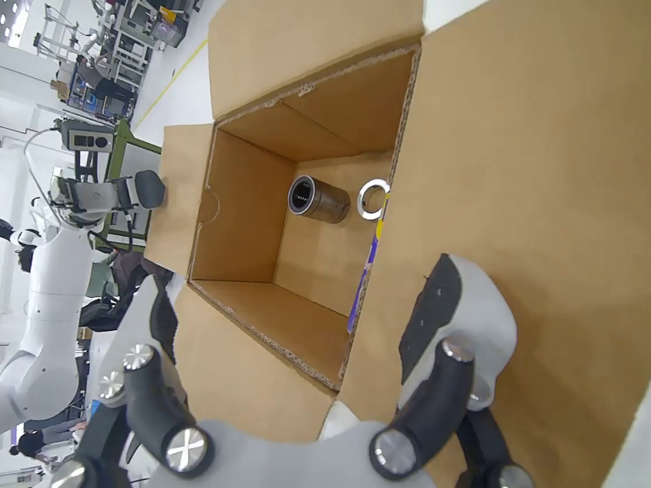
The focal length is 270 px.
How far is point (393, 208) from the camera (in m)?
0.168
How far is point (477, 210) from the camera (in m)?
0.131
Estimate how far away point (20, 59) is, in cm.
413.7
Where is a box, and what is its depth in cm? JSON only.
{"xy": [534, 157], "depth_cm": 11.3}
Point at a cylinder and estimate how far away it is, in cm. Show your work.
Pixel: (315, 199)
Endpoints: (289, 190), (347, 213)
Size in the image = √((347 - 289)² + (213 - 190)²) = 62 px
Physical size ≈ 8.3 cm
Distance = focal length × physical size / size in the image = 270 × 8.3 / 62 = 36.1 cm
